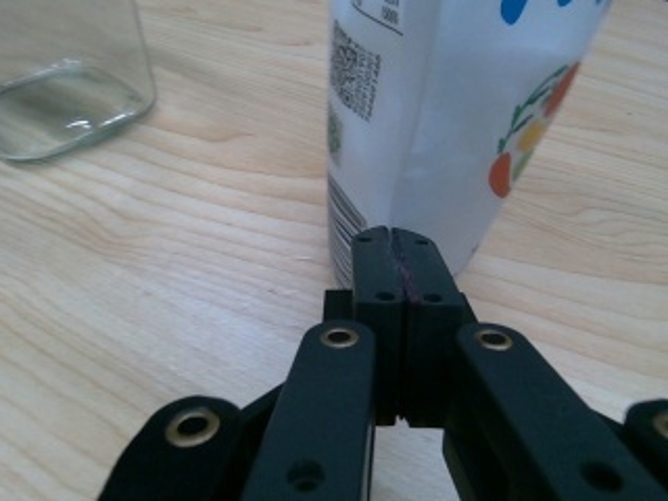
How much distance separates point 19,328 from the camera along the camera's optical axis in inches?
5.38

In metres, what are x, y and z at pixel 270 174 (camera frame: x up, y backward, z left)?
(0.031, -0.189, 0.026)

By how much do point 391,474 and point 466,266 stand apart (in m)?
0.08

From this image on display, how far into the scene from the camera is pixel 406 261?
9.2cm

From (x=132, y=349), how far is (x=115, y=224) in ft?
0.17

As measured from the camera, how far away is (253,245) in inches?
6.43

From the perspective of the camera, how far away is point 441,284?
0.08m

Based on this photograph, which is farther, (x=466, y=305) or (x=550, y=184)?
(x=550, y=184)

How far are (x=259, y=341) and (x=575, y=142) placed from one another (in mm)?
182

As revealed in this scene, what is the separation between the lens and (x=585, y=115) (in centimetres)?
23.7

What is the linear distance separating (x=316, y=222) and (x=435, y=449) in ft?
0.29

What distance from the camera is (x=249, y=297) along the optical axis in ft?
0.49

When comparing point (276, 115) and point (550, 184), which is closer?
point (550, 184)

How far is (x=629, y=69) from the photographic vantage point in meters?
0.28

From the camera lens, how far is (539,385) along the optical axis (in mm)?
60

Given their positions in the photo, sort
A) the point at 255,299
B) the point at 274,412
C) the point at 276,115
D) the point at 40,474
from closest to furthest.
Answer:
the point at 274,412 < the point at 40,474 < the point at 255,299 < the point at 276,115

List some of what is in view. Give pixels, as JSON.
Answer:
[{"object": "carton", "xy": [454, 115]}]

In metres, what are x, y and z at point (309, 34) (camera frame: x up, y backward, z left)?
(0.131, -0.276, 0.014)
